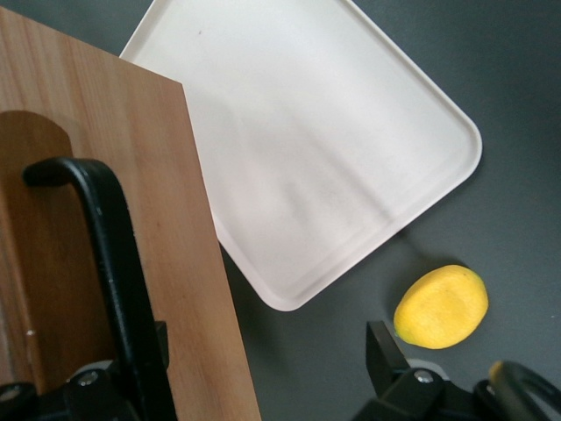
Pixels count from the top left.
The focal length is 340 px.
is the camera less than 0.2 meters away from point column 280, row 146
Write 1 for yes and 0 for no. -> 0
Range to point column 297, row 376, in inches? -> Close to 15.0 inches.
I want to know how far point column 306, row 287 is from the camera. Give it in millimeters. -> Looks like 363 millimeters.
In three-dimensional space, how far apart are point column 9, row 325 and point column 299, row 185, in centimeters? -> Best guess: 27.3 centimeters.
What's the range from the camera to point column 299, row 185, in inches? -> About 14.0 inches.
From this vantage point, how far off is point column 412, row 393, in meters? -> Depth: 0.089 meters.
